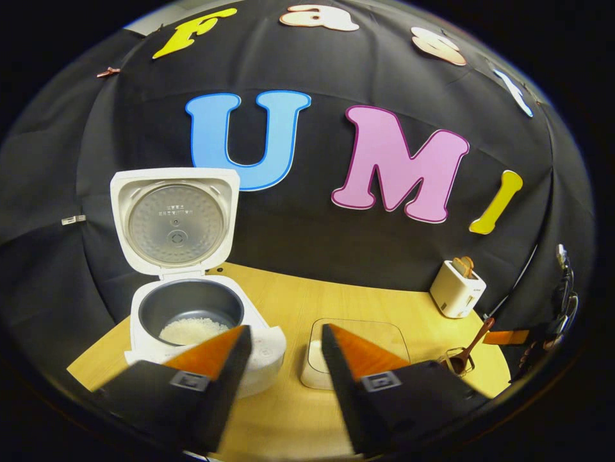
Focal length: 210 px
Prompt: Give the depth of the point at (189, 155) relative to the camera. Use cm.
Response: Approximately 48.6 cm.

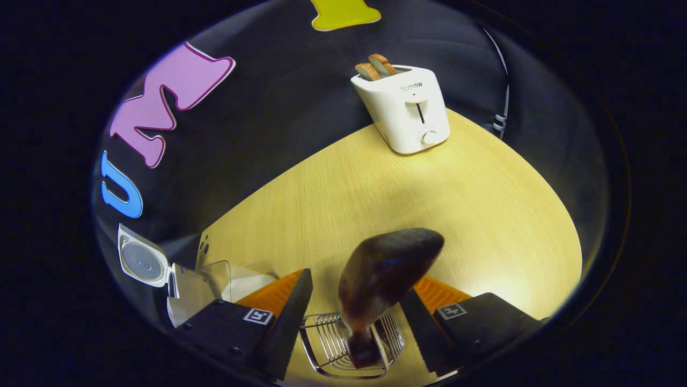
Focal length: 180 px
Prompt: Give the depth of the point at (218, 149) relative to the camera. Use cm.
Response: Approximately 32.5 cm.

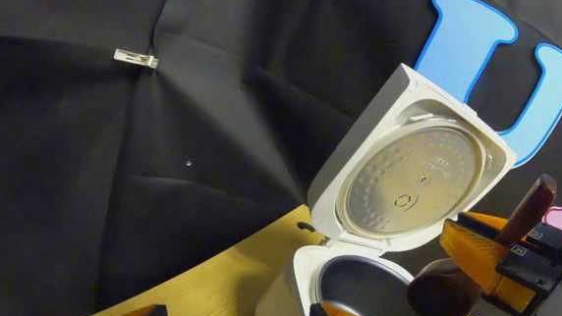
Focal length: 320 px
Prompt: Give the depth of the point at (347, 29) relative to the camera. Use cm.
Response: Approximately 56.9 cm.

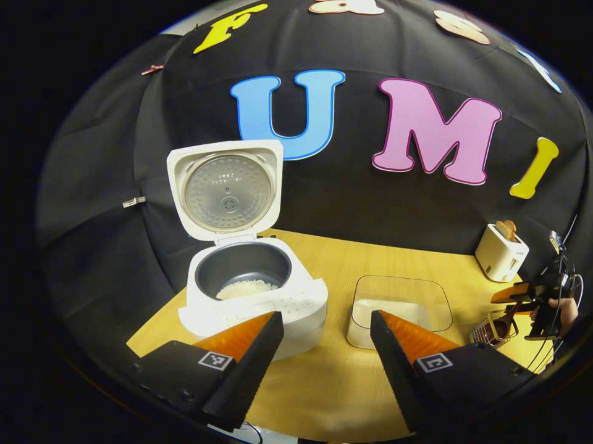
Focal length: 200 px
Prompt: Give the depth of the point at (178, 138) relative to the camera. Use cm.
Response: Approximately 64.9 cm.

